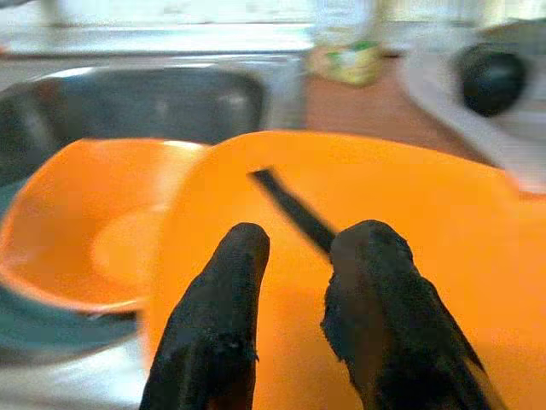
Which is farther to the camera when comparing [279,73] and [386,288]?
[279,73]

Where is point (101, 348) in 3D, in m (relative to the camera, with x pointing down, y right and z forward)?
(0.066, -0.078, 0.155)

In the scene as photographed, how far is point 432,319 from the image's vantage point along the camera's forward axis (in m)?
0.062

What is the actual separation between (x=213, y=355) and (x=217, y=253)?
1.22 inches

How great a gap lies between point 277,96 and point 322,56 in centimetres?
7.3

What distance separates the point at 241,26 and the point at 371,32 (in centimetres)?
20.2

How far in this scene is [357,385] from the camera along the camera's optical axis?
76 millimetres

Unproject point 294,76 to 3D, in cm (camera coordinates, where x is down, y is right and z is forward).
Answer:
(-14.3, 2.4, 38.5)

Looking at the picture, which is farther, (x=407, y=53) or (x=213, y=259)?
(x=407, y=53)

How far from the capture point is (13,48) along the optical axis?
497 mm

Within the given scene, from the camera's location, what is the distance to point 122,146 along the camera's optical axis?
35.1 centimetres

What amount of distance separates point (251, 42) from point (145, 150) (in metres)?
0.211

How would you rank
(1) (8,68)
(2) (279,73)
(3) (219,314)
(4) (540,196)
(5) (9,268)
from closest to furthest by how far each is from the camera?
(3) (219,314) → (4) (540,196) → (5) (9,268) → (2) (279,73) → (1) (8,68)

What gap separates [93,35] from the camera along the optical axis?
1.608 ft

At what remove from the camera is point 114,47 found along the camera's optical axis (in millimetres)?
472

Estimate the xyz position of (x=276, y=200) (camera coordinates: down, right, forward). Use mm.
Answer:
(-2, 2, 207)

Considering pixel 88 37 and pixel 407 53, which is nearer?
pixel 407 53

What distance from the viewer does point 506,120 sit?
256 mm

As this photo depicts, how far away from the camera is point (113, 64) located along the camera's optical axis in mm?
447

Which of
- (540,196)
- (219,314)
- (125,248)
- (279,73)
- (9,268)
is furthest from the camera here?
(279,73)

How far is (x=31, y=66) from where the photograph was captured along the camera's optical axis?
0.465 m

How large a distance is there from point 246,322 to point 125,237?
0.299 meters

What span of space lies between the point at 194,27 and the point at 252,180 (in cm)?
35.9
